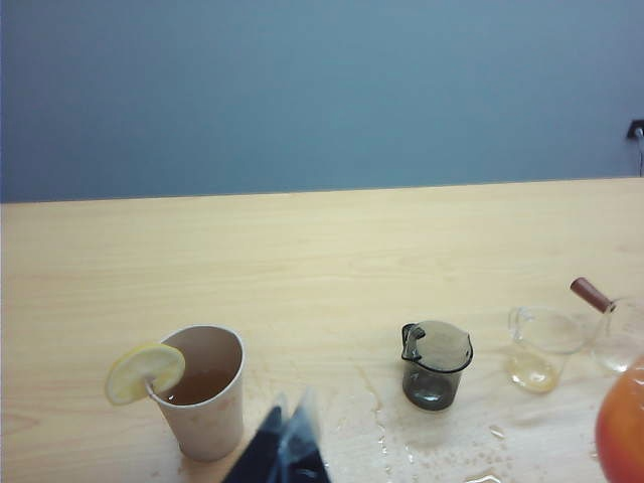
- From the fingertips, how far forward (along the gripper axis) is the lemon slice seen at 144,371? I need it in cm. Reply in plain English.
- Counting only the direction the gripper points, the lemon slice seen at 144,371 is ahead of the jaw tips by 17.6 cm.
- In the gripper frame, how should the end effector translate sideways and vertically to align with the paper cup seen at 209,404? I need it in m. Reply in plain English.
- The alignment correction needed for the paper cup seen at 209,404 in the gripper's frame is 0.077 m left and 0.175 m down.
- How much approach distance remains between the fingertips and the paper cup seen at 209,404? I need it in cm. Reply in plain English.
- The axial distance from the jaws to the paper cup seen at 209,404 is 16.0 cm.
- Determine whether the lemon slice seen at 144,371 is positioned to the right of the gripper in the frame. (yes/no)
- no
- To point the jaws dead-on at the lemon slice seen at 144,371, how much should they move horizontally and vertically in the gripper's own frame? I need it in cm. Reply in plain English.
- To line the gripper up with the lemon slice seen at 144,371 in its own frame, it should move 12.5 cm left and 16.0 cm down.
